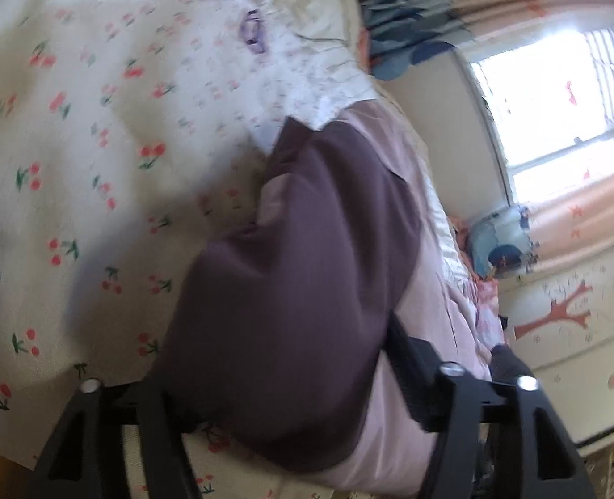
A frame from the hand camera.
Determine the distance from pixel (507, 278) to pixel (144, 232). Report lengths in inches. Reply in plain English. Measured in 3D, the distance from pixel (507, 278) to pixel (144, 232) is 79.1 inches.
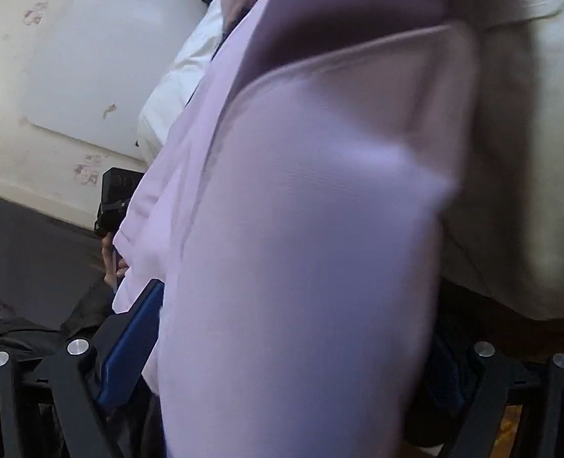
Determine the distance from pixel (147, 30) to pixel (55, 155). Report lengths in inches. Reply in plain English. Measured in 3D, the distance from pixel (147, 30) to pixel (55, 155) is 22.2 inches.
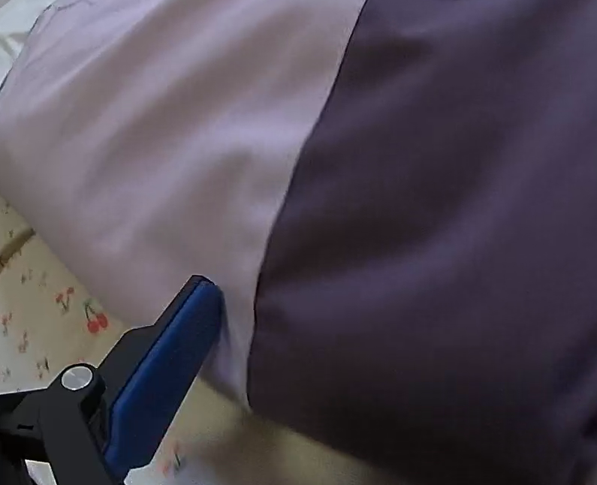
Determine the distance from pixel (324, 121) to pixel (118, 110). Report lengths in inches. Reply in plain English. Measured in 3D, the distance from pixel (324, 121) to pixel (118, 110) is 3.3 inches.
